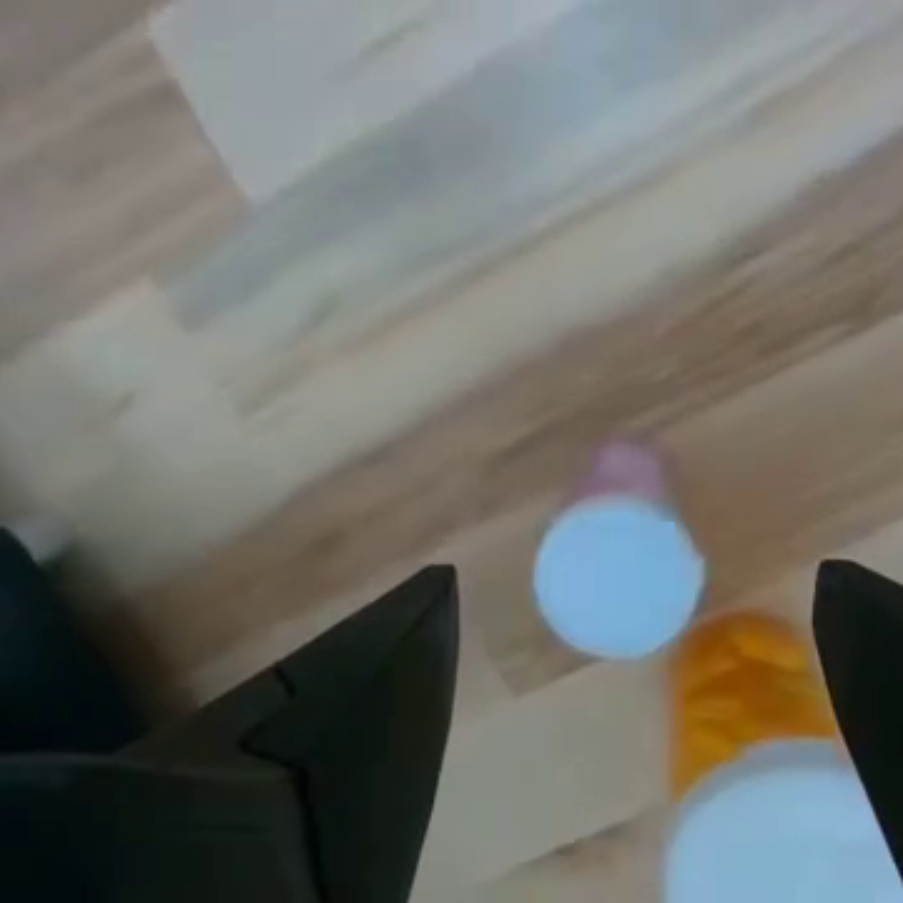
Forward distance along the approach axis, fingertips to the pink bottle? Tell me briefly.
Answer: Something like 2.0 cm.
